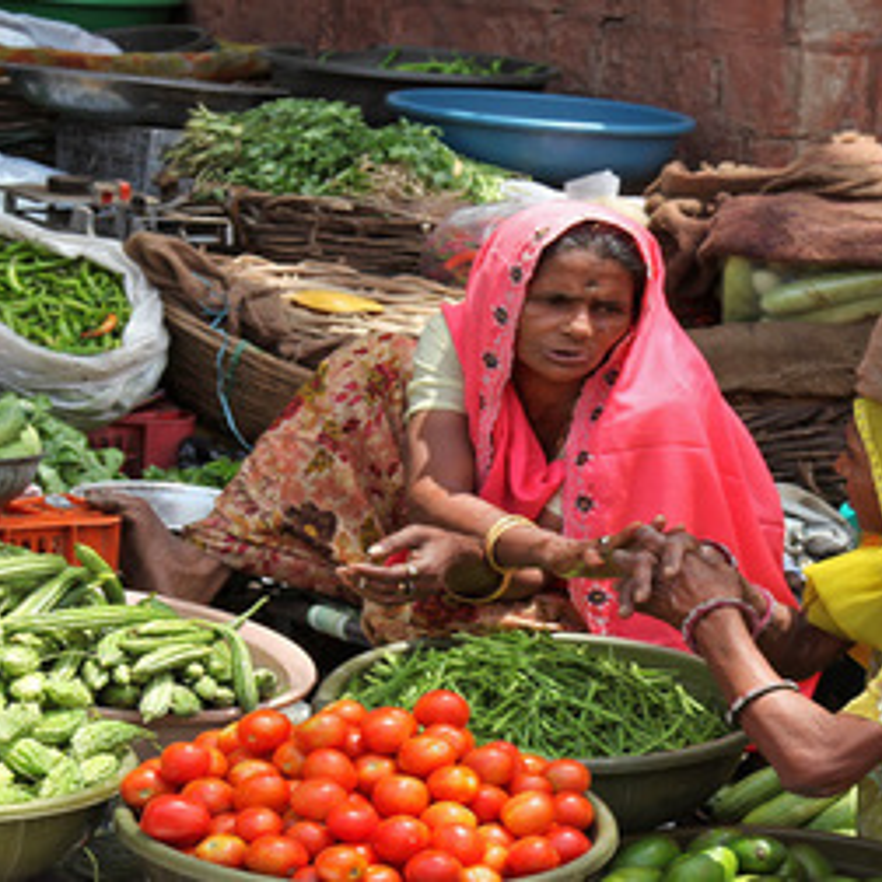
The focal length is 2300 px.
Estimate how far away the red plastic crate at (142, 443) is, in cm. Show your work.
Opposite edges: (94, 446), (179, 407)
True size ≈ 24.8 cm
Apparent size = √((179 − 94)² + (446 − 407)²) = 94 px
Distance = focal length × true size ÷ apparent size = 2300 × 24.8 ÷ 94 = 606.8 cm
